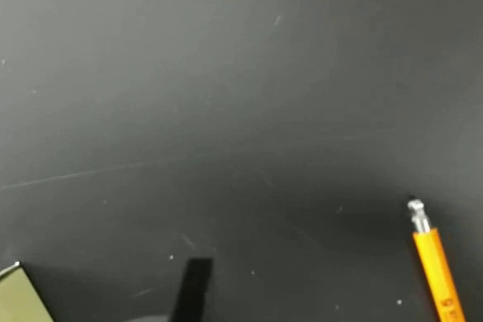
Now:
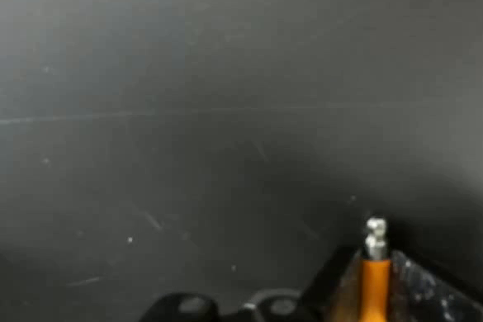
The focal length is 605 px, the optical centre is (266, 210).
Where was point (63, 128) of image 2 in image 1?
[116, 175]
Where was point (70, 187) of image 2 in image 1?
[124, 220]
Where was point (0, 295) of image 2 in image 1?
[73, 311]
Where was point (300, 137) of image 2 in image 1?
[295, 165]
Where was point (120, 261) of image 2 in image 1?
[165, 275]
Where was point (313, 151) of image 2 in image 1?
[306, 175]
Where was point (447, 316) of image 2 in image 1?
on the gripper
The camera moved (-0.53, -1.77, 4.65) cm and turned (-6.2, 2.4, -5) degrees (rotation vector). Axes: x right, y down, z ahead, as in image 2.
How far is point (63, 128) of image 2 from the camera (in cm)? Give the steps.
In image 1: (116, 175)
Lens distortion: small
Without the rotation = (116, 175) rotated by (6.2, -2.4, 5) degrees = (93, 93)
Parallax in y = 93 - 128 = -35 px
Pixels from centre = 93 - 210 = -117 px
Depth = (focal length · move down - pixels from centre · move ahead) / parallax = (605 · (-1.77) - (-117) · 4.65) / (-35) = (-1070.85 - (-544.05)) / (-35) = -526.8 / (-35) = 15.1 cm
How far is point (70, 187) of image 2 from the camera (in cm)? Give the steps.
In image 1: (124, 220)
Lens distortion: small
Without the rotation = (124, 220) rotated by (6.2, -2.4, 5) degrees = (99, 140)
Parallax in y = 140 - 187 = -47 px
Pixels from centre = 140 - 210 = -70 px
Depth = (focal length · move down - pixels from centre · move ahead) / parallax = (605 · (-1.77) - (-70) · 4.65) / (-47) = (-1070.85 - (-325.5)) / (-47) = -745.35 / (-47) = 15.9 cm
